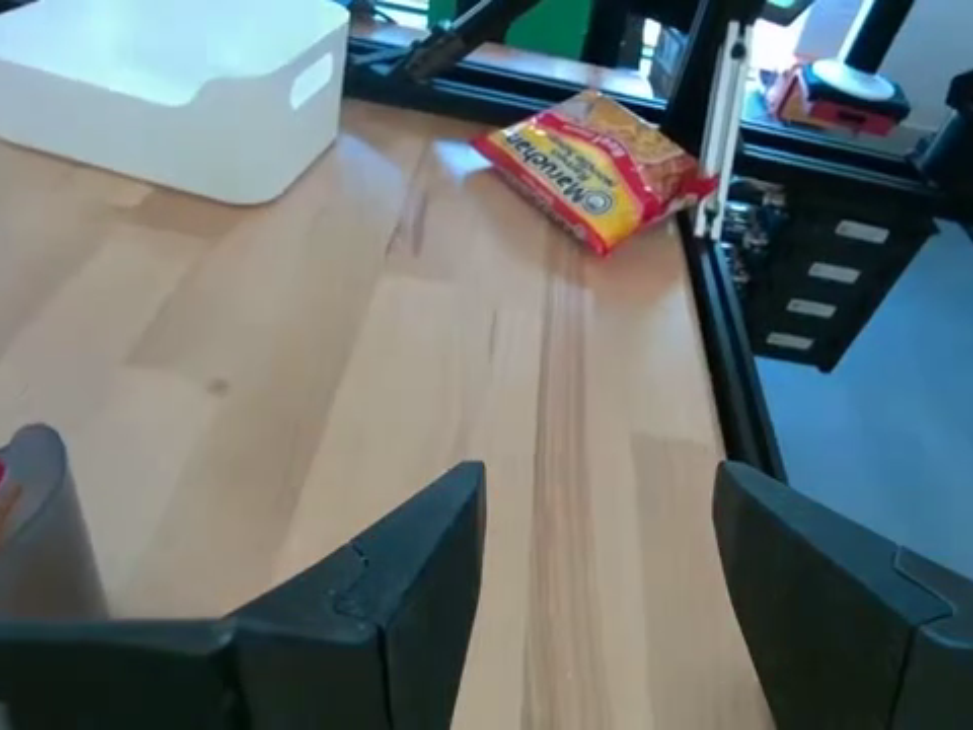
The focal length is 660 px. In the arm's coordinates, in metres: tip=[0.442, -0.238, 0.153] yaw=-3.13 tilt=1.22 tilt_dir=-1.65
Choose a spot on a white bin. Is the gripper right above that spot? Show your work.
White bin: at (73, 80)
Where the gripper would land: below the image
Offset right in the image ≈ -0.249 m
Offset up in the image ≈ 0.298 m
Image right, in the arm's axes = (cos(yaw), sin(yaw)) = (cos(-3.13), sin(-3.13)) = (-1.000, -0.012)
Image up, in the arm's axes = (-sin(yaw), cos(yaw)) = (0.012, -1.000)
Move = offset right * image right + offset up * image up = -0.249 * (-1.000, -0.012) + 0.298 * (0.012, -1.000) = (0.253, -0.295) m
Target = tip + move = (0.442, -0.238) + (0.253, -0.295) = (0.695, -0.533) m
Length of the move = sqrt(0.253^2 + (-0.295)^2) = 0.389 m
Lined up (within 0.02 m)? 0.389 >= 0.02, so no
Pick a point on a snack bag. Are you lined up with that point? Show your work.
Snack bag: at (586, 159)
Where the gripper would land: below the image
Offset right in the image ≈ 0.043 m
Offset up in the image ≈ 0.362 m
Image right, in the arm's axes = (cos(yaw), sin(yaw)) = (cos(-3.13), sin(-3.13)) = (-1.000, -0.012)
Image up, in the arm's axes = (-sin(yaw), cos(yaw)) = (0.012, -1.000)
Move = offset right * image right + offset up * image up = 0.043 * (-1.000, -0.012) + 0.362 * (0.012, -1.000) = (-0.039, -0.363) m
Target = tip + move = (0.442, -0.238) + (-0.039, -0.363) = (0.403, -0.601) m
Length of the move = sqrt((-0.039)^2 + (-0.363)^2) = 0.365 m
Lined up (within 0.02 m)? 0.365 >= 0.02, so no
